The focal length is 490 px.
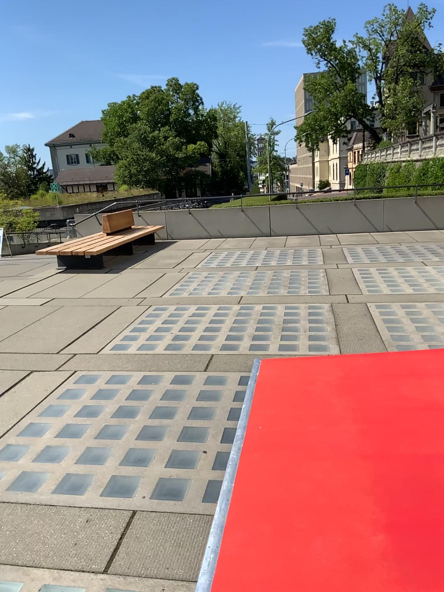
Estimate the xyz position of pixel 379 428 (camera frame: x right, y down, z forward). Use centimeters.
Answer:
(89, 78, 278)

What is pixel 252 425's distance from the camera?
3.03 metres

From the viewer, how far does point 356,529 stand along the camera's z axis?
6.71 feet

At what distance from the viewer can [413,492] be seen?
2.22m

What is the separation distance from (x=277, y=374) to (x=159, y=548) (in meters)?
1.84

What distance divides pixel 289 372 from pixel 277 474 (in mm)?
1357

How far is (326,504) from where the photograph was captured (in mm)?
2217

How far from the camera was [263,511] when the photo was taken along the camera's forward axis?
223 centimetres

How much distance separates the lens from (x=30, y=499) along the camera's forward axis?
7.93 ft

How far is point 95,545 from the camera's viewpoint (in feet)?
7.19

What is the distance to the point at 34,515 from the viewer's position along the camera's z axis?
235 cm

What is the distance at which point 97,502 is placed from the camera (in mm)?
2391

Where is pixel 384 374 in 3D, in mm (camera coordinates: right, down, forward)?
(1145, 599, 3457)

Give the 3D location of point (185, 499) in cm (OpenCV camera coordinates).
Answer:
(-18, 104, 244)

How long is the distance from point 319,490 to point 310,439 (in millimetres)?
454
